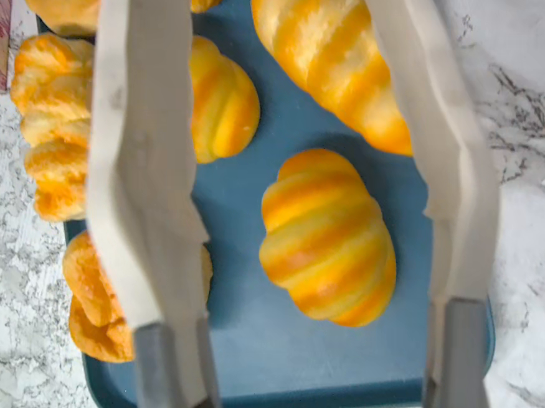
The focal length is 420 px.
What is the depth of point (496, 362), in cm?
22.4
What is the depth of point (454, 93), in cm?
7.1
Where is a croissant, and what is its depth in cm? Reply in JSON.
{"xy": [311, 13], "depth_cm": 21.5}
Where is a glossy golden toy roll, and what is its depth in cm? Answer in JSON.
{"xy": [327, 254], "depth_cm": 20.2}
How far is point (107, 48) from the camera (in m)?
0.067
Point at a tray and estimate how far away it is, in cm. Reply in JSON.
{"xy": [294, 363], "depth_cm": 25.3}
